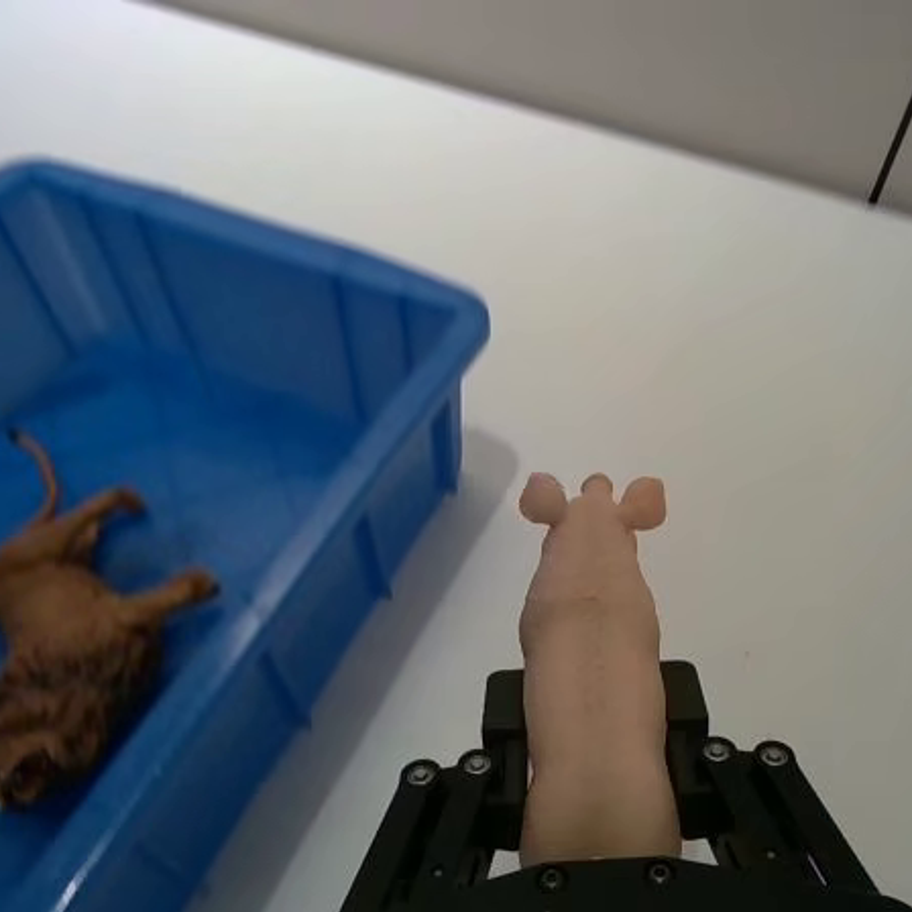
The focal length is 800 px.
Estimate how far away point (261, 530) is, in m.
0.270
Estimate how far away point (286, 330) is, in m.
0.278
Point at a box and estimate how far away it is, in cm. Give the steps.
Position in the image: (440, 328)
Edges: (204, 204), (204, 878)
Apparent size = 878 − 204 = 674 px
True size ≈ 20.4 cm
Distance from the camera = focal length × true size / apparent size = 800 × 20.4 / 674 = 24.2 cm
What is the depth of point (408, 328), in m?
0.255
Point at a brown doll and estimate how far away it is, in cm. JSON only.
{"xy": [62, 656], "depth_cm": 20.5}
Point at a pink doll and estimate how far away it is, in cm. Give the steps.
Position in the image: (591, 642)
Edges: (524, 668), (658, 667)
Apparent size = √((658 − 524)² + (668 − 667)²) = 134 px
True size ≈ 2.6 cm
Distance from the camera = focal length × true size / apparent size = 800 × 2.6 / 134 = 15.5 cm
